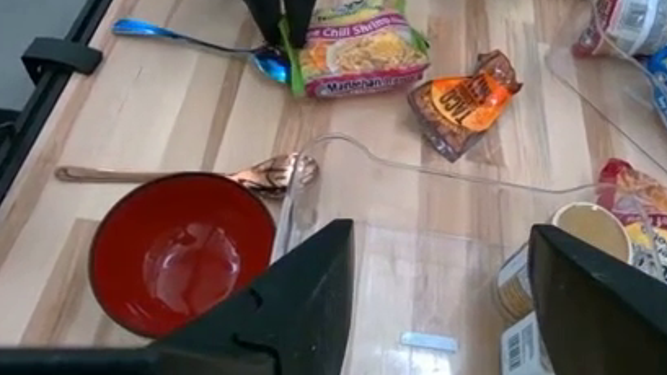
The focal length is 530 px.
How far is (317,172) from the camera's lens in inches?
18.44

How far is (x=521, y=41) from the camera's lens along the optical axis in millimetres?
584

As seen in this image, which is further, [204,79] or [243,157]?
[204,79]

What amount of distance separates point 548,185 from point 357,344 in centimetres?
24.0

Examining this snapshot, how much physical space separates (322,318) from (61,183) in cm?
41.8

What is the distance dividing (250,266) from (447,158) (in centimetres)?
21.6

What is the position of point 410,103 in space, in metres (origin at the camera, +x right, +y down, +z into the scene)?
(0.076, -0.082, 0.510)

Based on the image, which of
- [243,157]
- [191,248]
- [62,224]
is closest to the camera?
[191,248]

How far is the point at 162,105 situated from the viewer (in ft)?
1.60

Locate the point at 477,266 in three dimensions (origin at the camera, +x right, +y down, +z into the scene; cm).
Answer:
(12.2, 6.7, 44.3)

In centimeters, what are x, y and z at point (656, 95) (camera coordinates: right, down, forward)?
(34.8, -9.9, 52.9)

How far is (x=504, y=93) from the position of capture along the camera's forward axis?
51.2cm

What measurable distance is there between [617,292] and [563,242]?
2.1cm

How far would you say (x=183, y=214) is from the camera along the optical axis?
15.22 inches

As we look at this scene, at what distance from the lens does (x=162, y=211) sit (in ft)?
1.25

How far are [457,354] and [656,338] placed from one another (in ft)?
1.21

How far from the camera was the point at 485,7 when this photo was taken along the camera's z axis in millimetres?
605

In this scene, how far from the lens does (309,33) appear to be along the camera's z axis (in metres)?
0.51

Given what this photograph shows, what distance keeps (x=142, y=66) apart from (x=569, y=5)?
1.655ft

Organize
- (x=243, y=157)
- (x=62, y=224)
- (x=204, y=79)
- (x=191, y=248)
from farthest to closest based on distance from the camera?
(x=204, y=79) > (x=243, y=157) > (x=62, y=224) > (x=191, y=248)

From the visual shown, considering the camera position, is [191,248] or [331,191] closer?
[191,248]

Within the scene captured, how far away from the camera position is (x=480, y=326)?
0.42m

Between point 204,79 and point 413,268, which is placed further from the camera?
point 204,79
